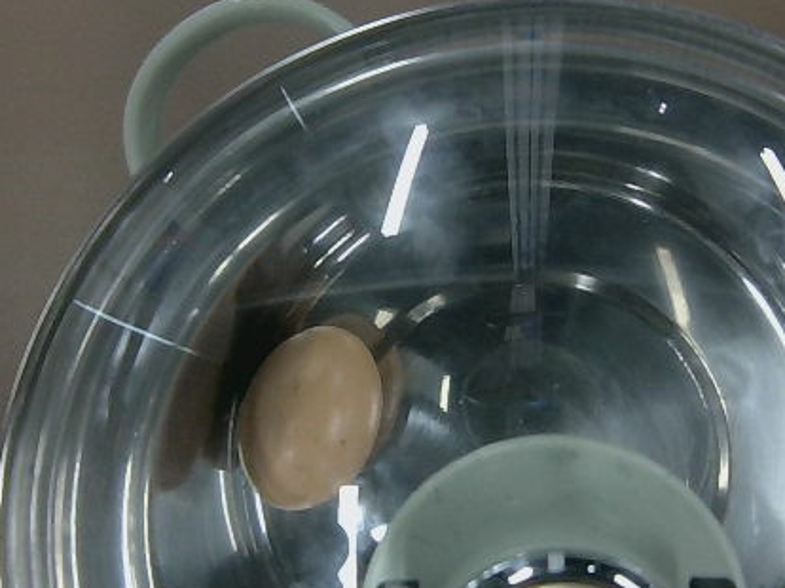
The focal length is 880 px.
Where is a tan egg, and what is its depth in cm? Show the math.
Location: (313, 404)
Endpoints: (280, 507), (339, 329)
Size in pixels = √((339 − 280)² + (507 − 329)²) = 188 px
Physical size ≈ 5.7 cm
Distance from the camera = focal length × physical size ÷ size in pixels = 880 × 5.7 ÷ 188 = 26.7 cm
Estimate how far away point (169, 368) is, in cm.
21.7
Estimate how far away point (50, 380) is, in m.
0.20
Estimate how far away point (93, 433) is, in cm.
20.4
